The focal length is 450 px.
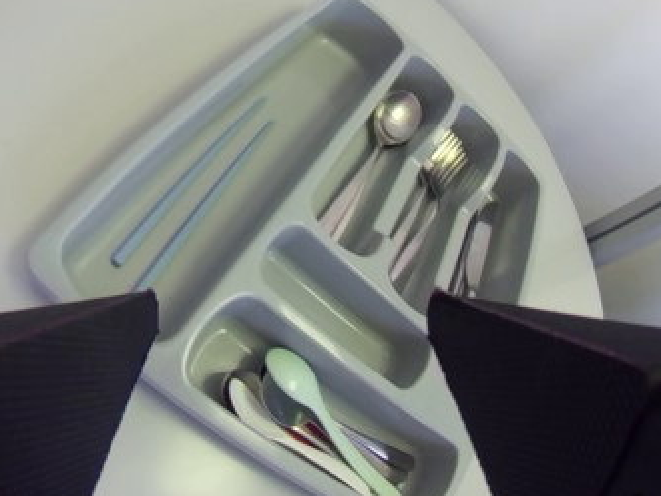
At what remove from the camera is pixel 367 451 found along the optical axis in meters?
0.273

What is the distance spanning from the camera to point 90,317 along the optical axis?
7.0 centimetres

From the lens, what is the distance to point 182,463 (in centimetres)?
21.6

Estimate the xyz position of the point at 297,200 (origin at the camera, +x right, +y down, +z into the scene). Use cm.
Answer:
(-1.9, -2.8, 26.1)

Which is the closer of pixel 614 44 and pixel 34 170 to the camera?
pixel 34 170

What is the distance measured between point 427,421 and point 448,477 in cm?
4.8

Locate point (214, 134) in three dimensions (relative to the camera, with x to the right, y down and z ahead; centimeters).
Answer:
(-8.0, -7.8, 29.8)

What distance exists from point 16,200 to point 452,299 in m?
0.234

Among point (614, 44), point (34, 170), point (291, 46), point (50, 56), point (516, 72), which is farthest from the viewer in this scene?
point (516, 72)

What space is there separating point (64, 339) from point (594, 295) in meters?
0.618

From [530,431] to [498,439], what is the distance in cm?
1.1

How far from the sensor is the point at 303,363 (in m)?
0.252

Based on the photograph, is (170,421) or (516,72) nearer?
(170,421)

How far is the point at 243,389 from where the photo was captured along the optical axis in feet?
0.758

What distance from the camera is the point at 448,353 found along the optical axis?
0.325 ft

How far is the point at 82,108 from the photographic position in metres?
0.250

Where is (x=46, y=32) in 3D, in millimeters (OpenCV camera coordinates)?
(-202, -148, 249)

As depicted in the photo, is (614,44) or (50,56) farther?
(614,44)

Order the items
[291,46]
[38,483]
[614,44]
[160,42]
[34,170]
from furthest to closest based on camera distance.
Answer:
1. [614,44]
2. [291,46]
3. [160,42]
4. [34,170]
5. [38,483]

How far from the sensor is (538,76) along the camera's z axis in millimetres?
671

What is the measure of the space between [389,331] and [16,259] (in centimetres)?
22.8

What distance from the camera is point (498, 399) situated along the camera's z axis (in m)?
0.078

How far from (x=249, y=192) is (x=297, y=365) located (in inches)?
4.79
